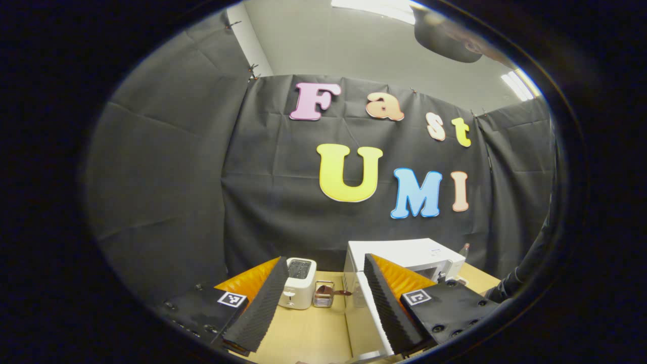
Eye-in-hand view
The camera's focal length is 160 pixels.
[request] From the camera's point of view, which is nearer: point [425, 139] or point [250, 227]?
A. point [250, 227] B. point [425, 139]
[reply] A
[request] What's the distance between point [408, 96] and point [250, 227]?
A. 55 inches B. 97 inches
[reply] A
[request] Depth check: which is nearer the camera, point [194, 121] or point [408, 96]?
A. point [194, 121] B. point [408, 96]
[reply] A
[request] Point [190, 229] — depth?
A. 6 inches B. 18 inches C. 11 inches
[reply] B
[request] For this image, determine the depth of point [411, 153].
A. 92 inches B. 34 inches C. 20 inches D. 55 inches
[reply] B
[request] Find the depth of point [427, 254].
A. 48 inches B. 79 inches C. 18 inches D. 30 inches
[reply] C
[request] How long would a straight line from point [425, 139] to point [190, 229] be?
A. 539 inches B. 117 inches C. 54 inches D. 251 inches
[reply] C
